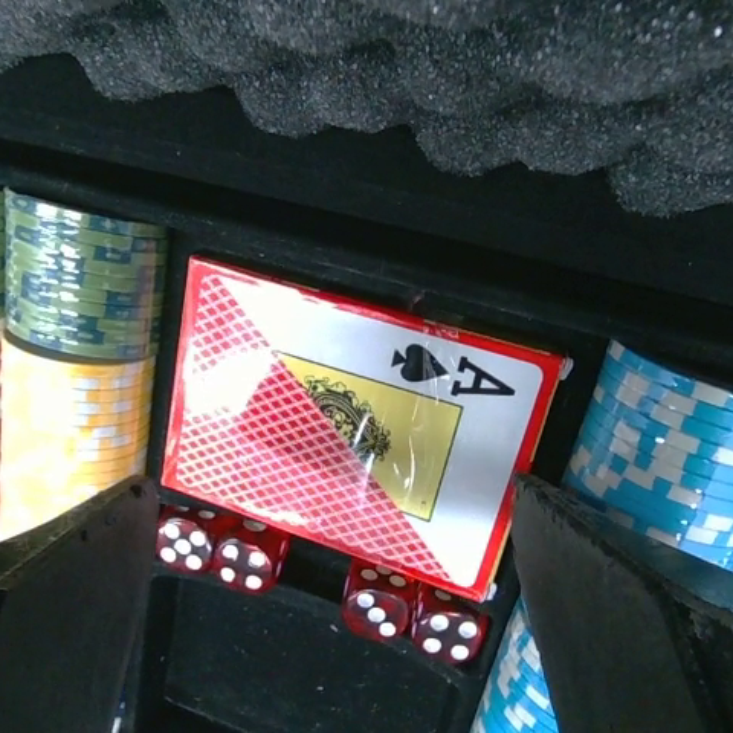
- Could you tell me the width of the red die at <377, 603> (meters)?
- approx. 0.018 meters
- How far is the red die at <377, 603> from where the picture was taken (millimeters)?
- approx. 174 millimeters
